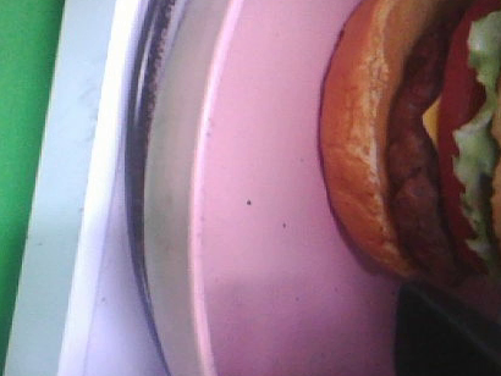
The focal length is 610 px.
Prompt: Which horizontal and vertical shift centers the end effector on the burger at 441,122? A rough figure will do. Say it as you would aloud.
Response: eight centimetres to the right / two centimetres up

Prompt: I want to know how far the burger at 441,122 is from the camera. A rough figure will do. Say it as you would aloud.
Response: eighteen centimetres

Prompt: how much further does the gripper need to advance to be level with the pink plate at 274,318
A rough figure will do. Say it as you would aloud.
Response: seven centimetres

Prompt: How far to the side of the end effector does the pink plate at 274,318 lie? A rough figure will do. Say it as you would aloud.
Response: three centimetres to the right

